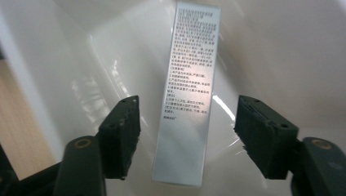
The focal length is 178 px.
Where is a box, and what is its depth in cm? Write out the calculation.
Pixel: (189, 90)
Edge pixels: (164, 90), (211, 97)
Size in pixels = √((211 − 164)² + (97 − 90)²) = 48 px
Actual size ≈ 3.3 cm
Distance = focal length × actual size / size in pixels = 178 × 3.3 / 48 = 12.2 cm
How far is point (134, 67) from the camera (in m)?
0.23
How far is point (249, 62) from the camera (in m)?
0.21
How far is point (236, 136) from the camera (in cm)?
21.4
